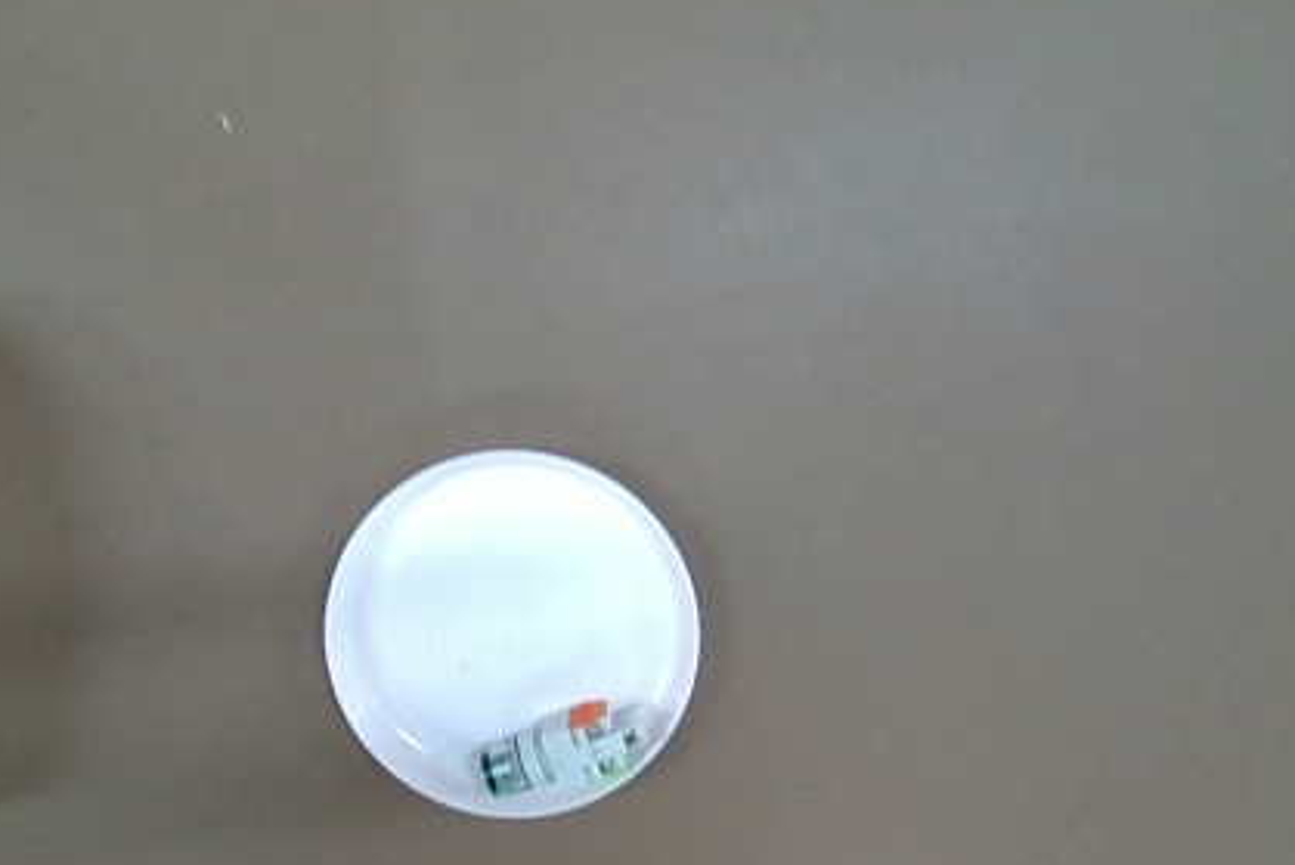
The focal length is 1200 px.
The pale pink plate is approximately 0.184 metres in width.
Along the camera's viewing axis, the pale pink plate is 0.599 metres out.
